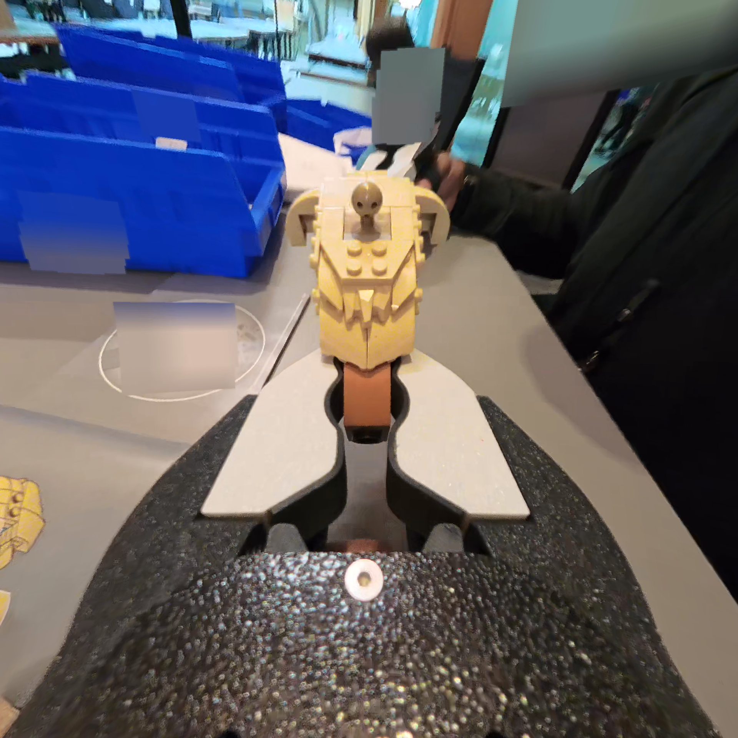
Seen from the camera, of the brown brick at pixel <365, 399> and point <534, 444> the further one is the brown brick at pixel <365, 399>.
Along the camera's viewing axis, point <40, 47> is 186 cm out.
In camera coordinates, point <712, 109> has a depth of 25 cm.
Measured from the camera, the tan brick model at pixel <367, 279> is 10 cm away.
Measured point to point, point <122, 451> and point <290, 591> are 14 cm apart.
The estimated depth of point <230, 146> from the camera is 37 cm.
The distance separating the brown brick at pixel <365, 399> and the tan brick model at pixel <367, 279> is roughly 4 cm.
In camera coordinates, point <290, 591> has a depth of 5 cm.
